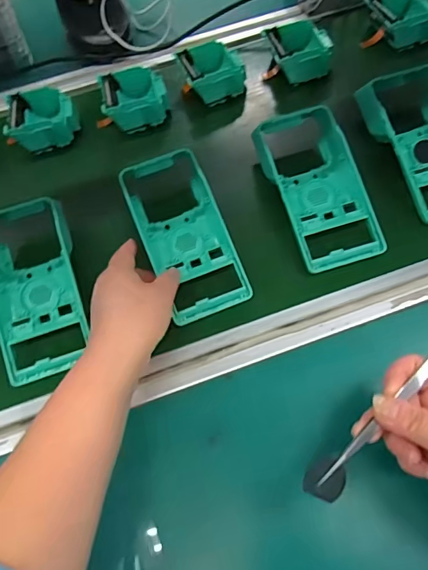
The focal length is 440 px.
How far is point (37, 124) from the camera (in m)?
0.529
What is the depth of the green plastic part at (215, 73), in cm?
56.7
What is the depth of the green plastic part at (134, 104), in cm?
55.5
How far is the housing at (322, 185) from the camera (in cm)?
44.9
